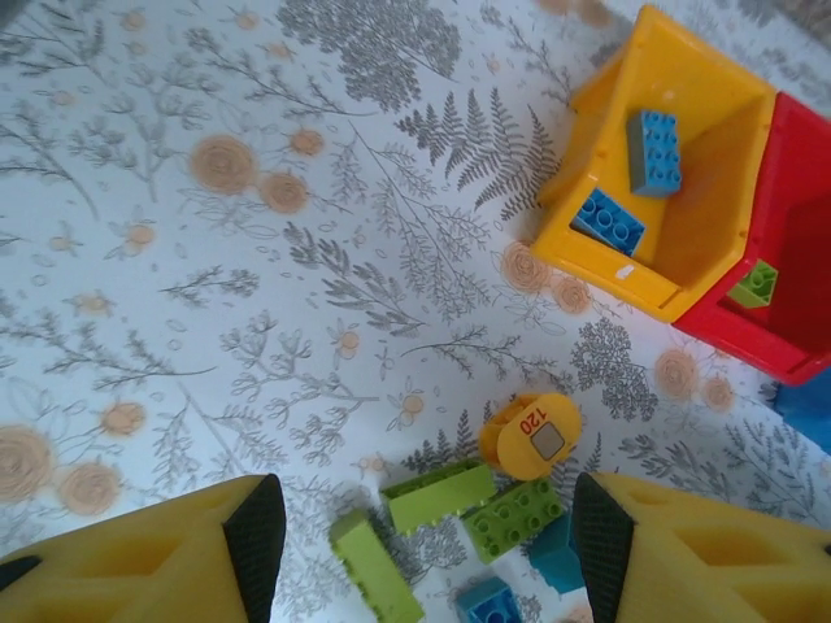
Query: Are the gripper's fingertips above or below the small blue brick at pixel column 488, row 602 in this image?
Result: above
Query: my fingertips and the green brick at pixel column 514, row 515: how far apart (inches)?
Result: 10.1 in
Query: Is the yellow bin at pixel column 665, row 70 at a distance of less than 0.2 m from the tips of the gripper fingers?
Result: no
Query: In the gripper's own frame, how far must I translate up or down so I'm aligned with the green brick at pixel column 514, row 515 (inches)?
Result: down: 7.4 in
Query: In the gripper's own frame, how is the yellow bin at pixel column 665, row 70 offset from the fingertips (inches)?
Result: right: 6.9 in, up: 2.8 in and forward: 13.3 in
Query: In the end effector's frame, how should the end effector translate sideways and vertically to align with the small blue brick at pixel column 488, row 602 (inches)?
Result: right: 1.6 in and down: 8.6 in
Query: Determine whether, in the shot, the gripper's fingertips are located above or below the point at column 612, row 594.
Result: above
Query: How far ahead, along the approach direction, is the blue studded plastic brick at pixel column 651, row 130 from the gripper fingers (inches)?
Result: 13.7 in
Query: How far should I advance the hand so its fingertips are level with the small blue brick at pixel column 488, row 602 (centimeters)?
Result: 12.7 cm
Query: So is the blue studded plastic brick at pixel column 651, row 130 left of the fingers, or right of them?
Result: right
